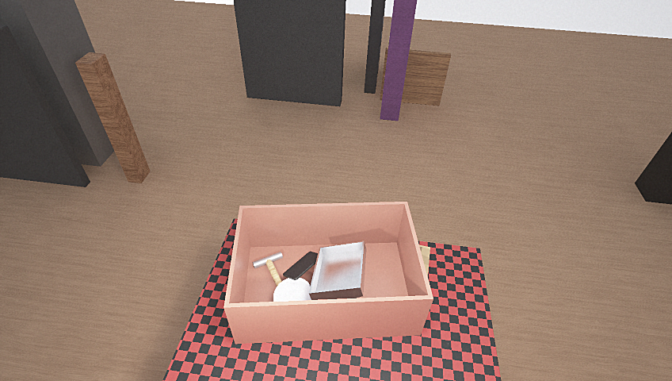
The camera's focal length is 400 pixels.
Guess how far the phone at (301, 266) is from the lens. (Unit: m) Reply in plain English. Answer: The scene depth at the phone at (301, 266) is 1.41 m.
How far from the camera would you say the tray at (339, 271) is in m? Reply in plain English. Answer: Measured from the camera, the tray at (339, 271) is 1.34 m away.
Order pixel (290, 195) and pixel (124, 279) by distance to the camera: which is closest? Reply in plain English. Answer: Looking at pixel (290, 195) and pixel (124, 279), what sits nearer the lens is pixel (124, 279).
